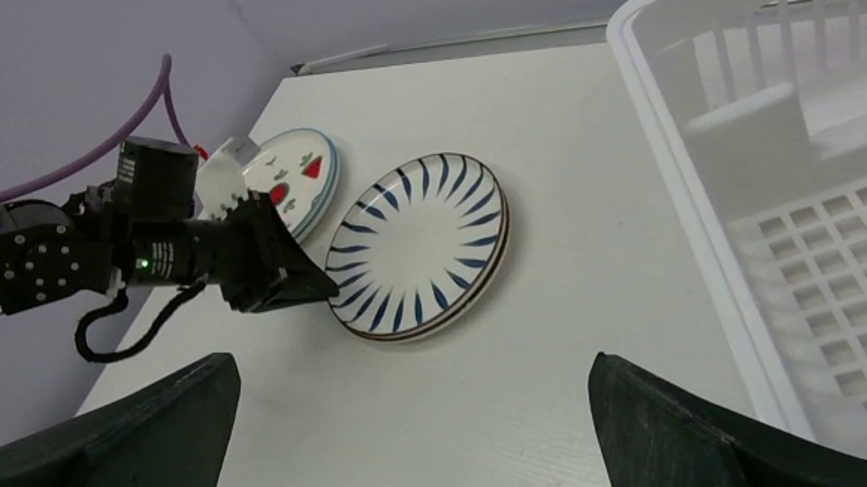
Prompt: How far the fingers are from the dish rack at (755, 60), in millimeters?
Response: 394

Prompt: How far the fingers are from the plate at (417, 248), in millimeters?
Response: 436

